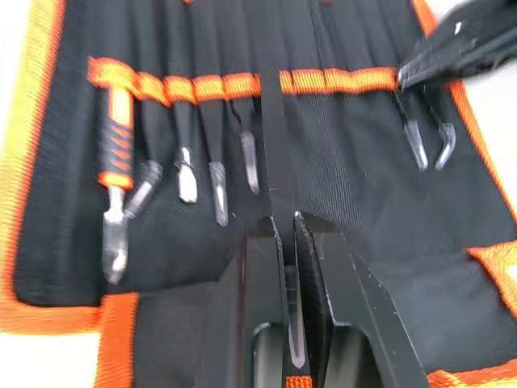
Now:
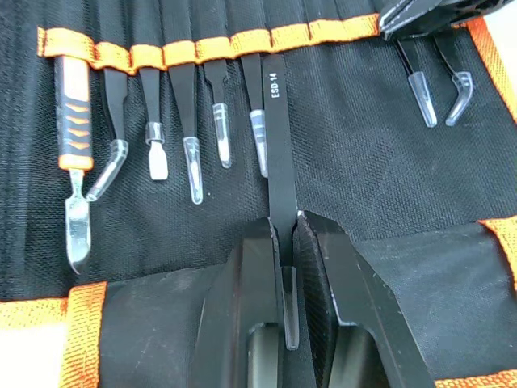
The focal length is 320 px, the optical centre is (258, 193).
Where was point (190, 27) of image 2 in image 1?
[219, 65]
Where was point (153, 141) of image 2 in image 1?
[183, 165]
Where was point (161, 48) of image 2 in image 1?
[193, 82]
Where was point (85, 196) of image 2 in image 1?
[122, 211]
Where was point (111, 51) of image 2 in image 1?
[149, 82]
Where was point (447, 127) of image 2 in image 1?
[435, 170]
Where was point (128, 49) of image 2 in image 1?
[164, 82]
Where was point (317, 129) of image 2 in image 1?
[328, 164]
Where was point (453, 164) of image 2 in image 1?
[441, 201]
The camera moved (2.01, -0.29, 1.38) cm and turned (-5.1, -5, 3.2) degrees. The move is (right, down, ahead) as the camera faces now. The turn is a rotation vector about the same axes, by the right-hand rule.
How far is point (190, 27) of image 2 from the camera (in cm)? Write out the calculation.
In image 1: (219, 65)
Lens distortion: small
Corrected for the turn = (219, 65) rotated by (5.1, 5, -3.2) degrees = (238, 34)
Shift in x = 238 - 190 = 48 px
Pixels from centre = 238 - 258 = -20 px
Depth = (focal length · move right - pixels from centre · move ahead) / shift = (320 · 2.01 - (-20) · 1.38) / 48 = (643.2 - (-27.6)) / 48 = 670.8 / 48 = 14.0 cm
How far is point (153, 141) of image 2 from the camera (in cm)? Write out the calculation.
In image 1: (183, 165)
Lens distortion: small
Corrected for the turn = (183, 165) rotated by (5.1, 5, -3.2) degrees = (209, 140)
Shift in x = 209 - 153 = 56 px
Pixels from centre = 209 - 258 = -49 px
Depth = (focal length · move right - pixels from centre · move ahead) / shift = (320 · 2.01 - (-49) · 1.38) / 56 = (643.2 - (-67.62)) / 56 = 710.82 / 56 = 12.7 cm
